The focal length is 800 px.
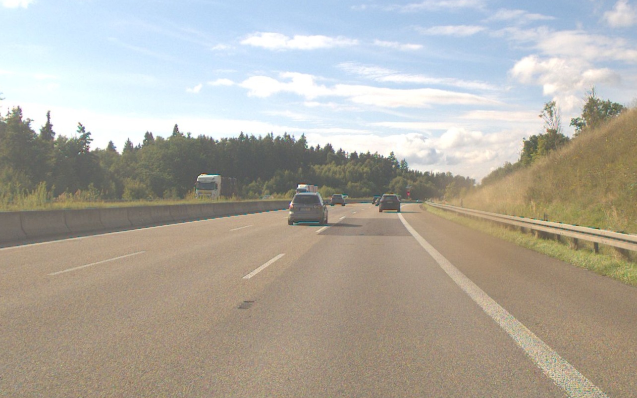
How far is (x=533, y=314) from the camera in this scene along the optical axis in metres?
10.2

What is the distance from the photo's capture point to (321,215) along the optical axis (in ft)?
124

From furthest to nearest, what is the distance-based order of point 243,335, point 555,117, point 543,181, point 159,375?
point 555,117 → point 543,181 → point 243,335 → point 159,375

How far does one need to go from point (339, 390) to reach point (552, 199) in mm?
34418

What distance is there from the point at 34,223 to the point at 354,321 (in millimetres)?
19060

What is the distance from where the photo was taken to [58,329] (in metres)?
9.16

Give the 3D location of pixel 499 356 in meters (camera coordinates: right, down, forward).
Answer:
(1.73, 1.45, 7.59)

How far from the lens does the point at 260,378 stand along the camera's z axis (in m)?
6.86

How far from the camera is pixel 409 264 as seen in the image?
17981 mm

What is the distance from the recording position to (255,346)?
8.24 metres

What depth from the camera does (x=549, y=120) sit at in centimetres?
6130

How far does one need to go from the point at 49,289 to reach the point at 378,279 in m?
5.53

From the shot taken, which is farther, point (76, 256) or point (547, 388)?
point (76, 256)

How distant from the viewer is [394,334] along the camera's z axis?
29.2ft

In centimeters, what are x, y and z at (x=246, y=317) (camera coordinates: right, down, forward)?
(-90, 142, 1022)

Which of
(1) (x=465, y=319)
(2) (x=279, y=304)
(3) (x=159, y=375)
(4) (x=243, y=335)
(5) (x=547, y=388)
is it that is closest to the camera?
(5) (x=547, y=388)

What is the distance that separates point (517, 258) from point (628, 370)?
491 inches

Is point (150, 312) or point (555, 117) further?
point (555, 117)

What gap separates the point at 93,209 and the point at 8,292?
65.4 feet

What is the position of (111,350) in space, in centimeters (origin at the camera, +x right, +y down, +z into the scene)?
(-199, 140, 795)

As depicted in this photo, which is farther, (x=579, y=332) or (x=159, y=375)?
(x=579, y=332)

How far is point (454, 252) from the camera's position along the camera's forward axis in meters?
21.3

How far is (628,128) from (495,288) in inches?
1320
